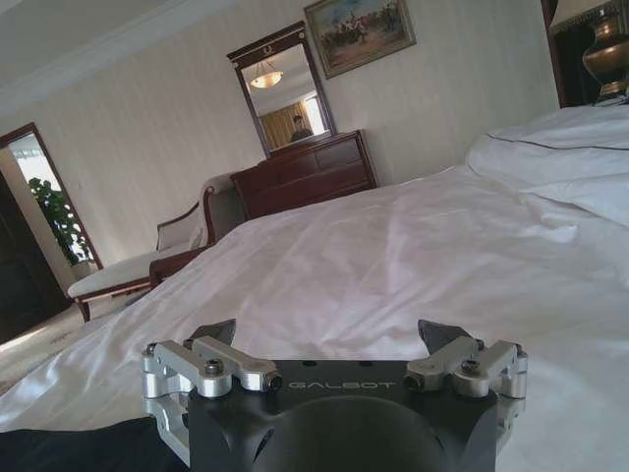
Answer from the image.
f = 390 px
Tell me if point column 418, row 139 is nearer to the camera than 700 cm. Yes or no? Yes
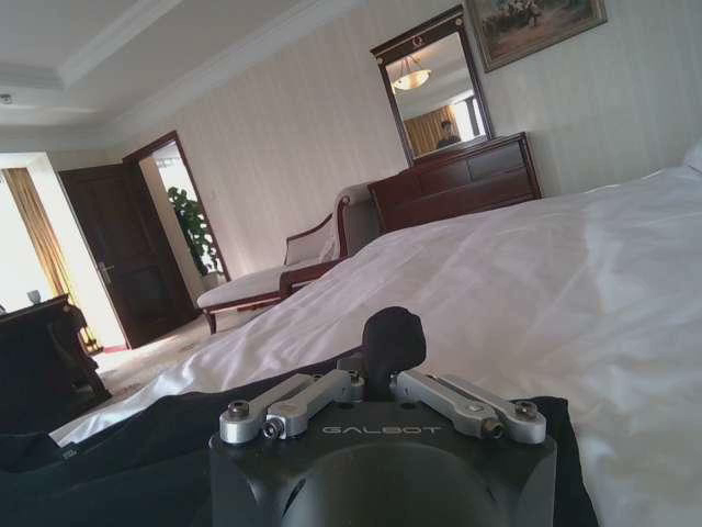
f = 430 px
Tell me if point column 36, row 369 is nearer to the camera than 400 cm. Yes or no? Yes
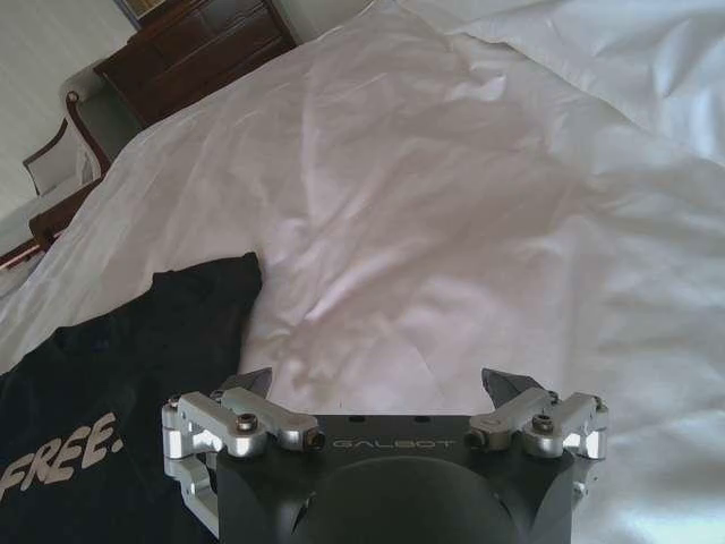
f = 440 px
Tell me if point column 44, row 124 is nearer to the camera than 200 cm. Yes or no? No
